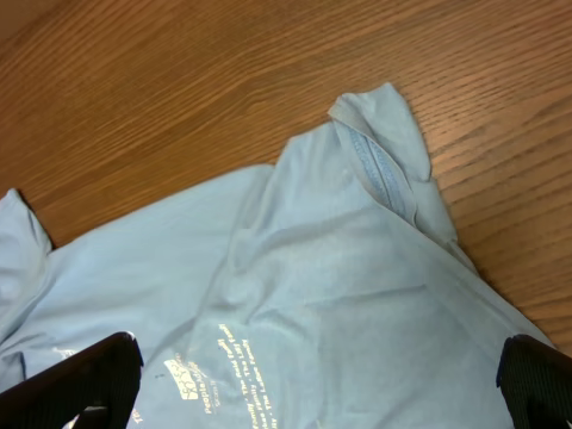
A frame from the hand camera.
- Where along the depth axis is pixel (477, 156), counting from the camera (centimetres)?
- 24.7cm.
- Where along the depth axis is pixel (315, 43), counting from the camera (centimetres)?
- 28.8cm.
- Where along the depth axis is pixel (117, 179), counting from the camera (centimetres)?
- 36.4cm.
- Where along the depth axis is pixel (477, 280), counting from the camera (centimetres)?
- 24.9cm.
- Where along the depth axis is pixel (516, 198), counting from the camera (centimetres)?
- 23.8cm.
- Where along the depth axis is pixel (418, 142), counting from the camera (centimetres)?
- 26.1cm.
